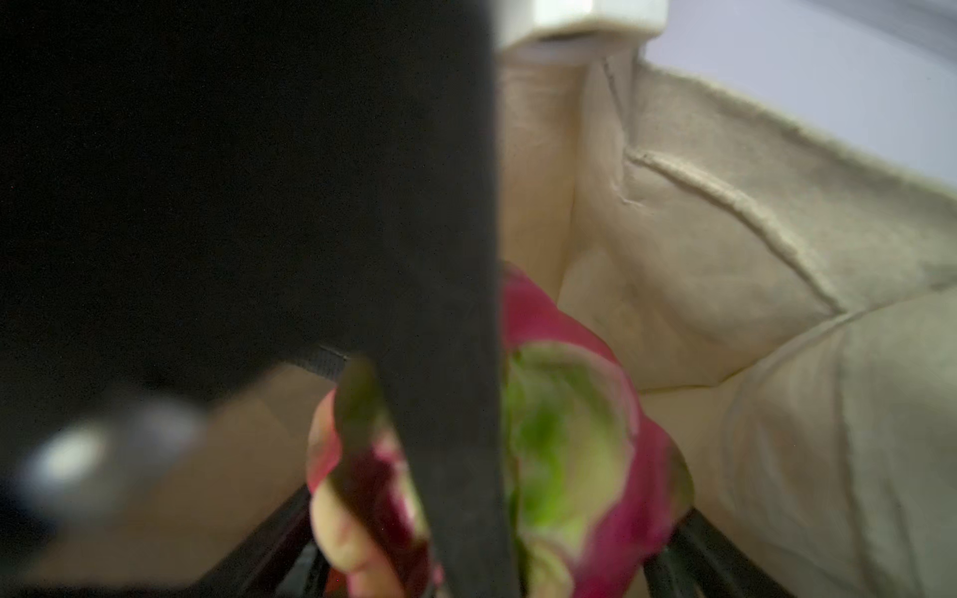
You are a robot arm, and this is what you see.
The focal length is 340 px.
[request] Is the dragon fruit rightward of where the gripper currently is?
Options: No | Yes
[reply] Yes
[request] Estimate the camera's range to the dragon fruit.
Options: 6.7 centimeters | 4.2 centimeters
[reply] 6.7 centimeters
